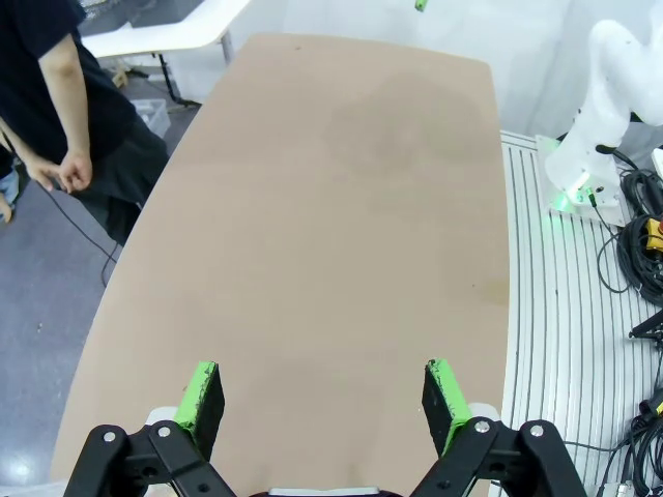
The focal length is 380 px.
Now find how far the spot at (217, 128) is from the spot at (268, 368). Use m. Digits only.
0.431
Now find how far the spot at (445, 229) is from the spot at (547, 300). Use m. Digits only.
0.232
Now find how far the spot at (126, 270) is from the spot at (284, 238). Use m. Digits only.
0.235
The spot at (217, 128) vs the spot at (284, 238), which is nearer the lens?
spot at (284, 238)
How far off is the spot at (547, 300) from whoever took this picture? Use m. Digits only.
0.560
